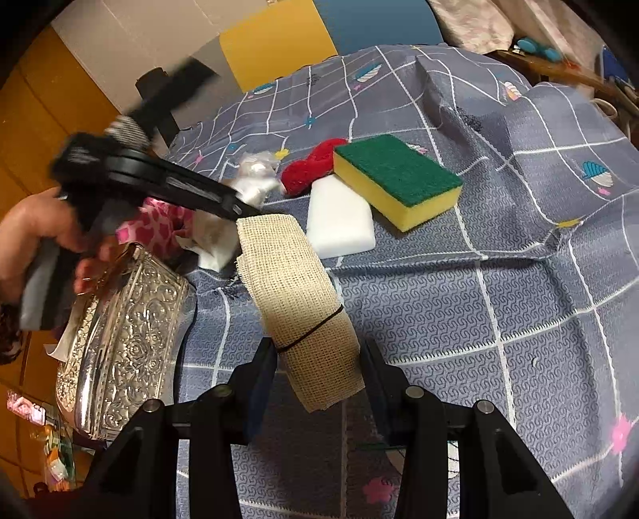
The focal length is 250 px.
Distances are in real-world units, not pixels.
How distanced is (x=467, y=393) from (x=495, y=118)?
0.288 metres

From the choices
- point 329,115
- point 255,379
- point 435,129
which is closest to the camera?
point 255,379

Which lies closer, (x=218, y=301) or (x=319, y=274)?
(x=319, y=274)

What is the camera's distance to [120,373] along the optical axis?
129 millimetres

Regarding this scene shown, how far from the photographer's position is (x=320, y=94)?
1.491 feet

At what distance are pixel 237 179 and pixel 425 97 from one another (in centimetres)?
29.8

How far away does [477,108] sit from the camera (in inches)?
8.84

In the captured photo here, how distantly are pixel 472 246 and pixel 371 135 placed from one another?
21.0cm

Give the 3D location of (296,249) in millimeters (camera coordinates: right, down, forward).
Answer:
(-11, -16, 133)

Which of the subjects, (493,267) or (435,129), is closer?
(493,267)

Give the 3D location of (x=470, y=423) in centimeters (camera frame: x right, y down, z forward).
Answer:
(5.2, 4.9, 6.1)

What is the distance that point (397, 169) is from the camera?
17.7 cm

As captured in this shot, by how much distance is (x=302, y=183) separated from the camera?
24.4 centimetres

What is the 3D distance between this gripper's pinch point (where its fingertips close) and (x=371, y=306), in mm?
57

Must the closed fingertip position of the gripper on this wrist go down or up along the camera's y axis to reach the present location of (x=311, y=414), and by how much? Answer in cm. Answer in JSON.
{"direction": "down", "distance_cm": 5.2}

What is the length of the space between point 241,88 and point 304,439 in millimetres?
1018

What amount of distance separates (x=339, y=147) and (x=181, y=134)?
39.92 inches

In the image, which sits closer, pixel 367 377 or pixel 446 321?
pixel 367 377

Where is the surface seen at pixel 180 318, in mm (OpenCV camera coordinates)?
(-128, 37, 204)

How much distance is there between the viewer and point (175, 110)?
75.4 centimetres

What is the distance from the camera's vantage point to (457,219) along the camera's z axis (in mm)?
177

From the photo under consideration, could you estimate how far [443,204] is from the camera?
0.173 meters

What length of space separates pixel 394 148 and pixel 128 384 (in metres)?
0.300

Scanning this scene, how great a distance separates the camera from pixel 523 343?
4.42 inches

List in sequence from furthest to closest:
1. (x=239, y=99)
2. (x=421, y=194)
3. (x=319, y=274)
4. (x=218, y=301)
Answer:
(x=239, y=99) > (x=218, y=301) > (x=421, y=194) > (x=319, y=274)

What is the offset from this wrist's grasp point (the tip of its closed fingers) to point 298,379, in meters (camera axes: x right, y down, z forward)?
(-0.011, 0.014, -0.013)

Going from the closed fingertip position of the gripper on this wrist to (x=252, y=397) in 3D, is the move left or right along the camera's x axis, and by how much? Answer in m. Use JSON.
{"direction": "left", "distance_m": 0.023}
